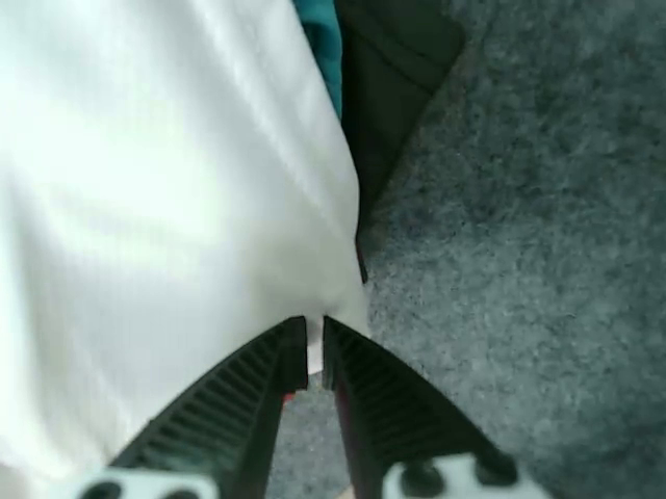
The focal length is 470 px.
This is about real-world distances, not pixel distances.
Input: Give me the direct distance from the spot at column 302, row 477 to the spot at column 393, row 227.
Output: 10.4 cm
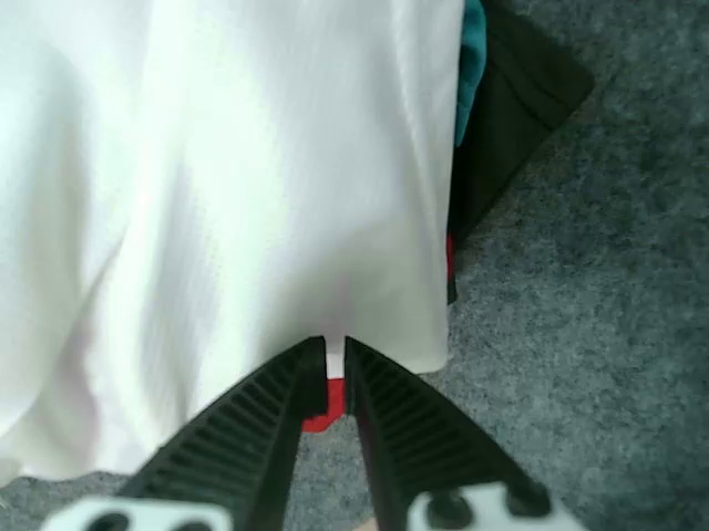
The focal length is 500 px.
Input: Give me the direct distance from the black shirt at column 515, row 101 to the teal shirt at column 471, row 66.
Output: 2.0 cm
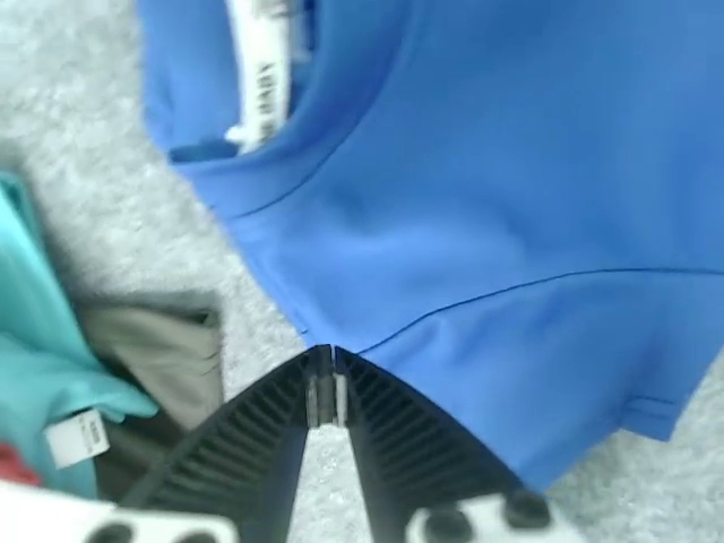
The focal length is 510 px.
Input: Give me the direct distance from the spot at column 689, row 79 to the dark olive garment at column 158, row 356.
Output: 17.6 cm
